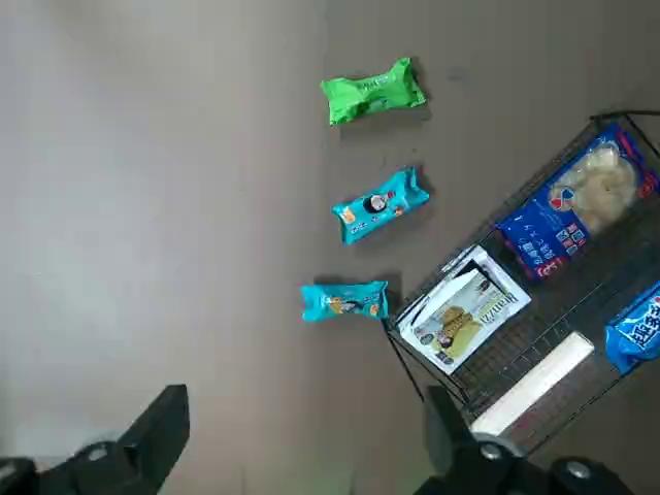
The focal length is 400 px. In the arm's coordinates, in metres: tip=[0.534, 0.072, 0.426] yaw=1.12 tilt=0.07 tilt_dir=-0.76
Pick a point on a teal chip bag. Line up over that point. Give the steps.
Teal chip bag: at (326, 301)
Spot straight below the gripper: (332, 232)
Offset right in the image ≈ -0.009 m
Offset up in the image ≈ -0.089 m
Image right, in the arm's axes = (cos(yaw), sin(yaw)) = (cos(1.12), sin(1.12)) = (0.436, 0.900)
Image up, in the arm's axes = (-sin(yaw), cos(yaw)) = (-0.900, 0.436)
Move = offset right × image right + offset up × image up = -0.009 × (0.436, 0.900) + (-0.089) × (-0.900, 0.436) = (0.076, -0.047) m
Goal = tip + move = (0.534, 0.072) + (0.076, -0.047) = (0.610, 0.025) m
Distance to move = √(0.076² + (-0.047)²) = 0.089 m
Lined up already (within 0.02 m)? 0.089 ≥ 0.02, so no
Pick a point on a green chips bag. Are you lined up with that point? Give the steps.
Green chips bag: at (390, 90)
Spot straight below the gripper: (332, 232)
Offset right in the image ≈ 0.073 m
Offset up in the image ≈ 0.186 m
Image right, in the arm's axes = (cos(yaw), sin(yaw)) = (cos(1.12), sin(1.12)) = (0.436, 0.900)
Image up, in the arm's axes = (-sin(yaw), cos(yaw)) = (-0.900, 0.436)
Move = offset right × image right + offset up × image up = 0.073 × (0.436, 0.900) + 0.186 × (-0.900, 0.436) = (-0.136, 0.147) m
Goal = tip + move = (0.534, 0.072) + (-0.136, 0.147) = (0.398, 0.219) m
Distance to move = √((-0.136)² + 0.147²) = 0.200 m
Lined up (within 0.02 m)? 0.200 ≥ 0.02, so no
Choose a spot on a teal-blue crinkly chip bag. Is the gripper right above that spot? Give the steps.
Teal-blue crinkly chip bag: at (361, 216)
Spot straight below the gripper: (332, 232)
Offset right in the image ≈ 0.039 m
Offset up in the image ≈ 0.028 m
Image right, in the arm's axes = (cos(yaw), sin(yaw)) = (cos(1.12), sin(1.12)) = (0.436, 0.900)
Image up, in the arm's axes = (-sin(yaw), cos(yaw)) = (-0.900, 0.436)
Move = offset right × image right + offset up × image up = 0.039 × (0.436, 0.900) + 0.028 × (-0.900, 0.436) = (-0.008, 0.047) m
Goal = tip + move = (0.534, 0.072) + (-0.008, 0.047) = (0.526, 0.119) m
Distance to move = √((-0.008)² + 0.047²) = 0.048 m
Lined up (within 0.02 m)? 0.048 ≥ 0.02, so no
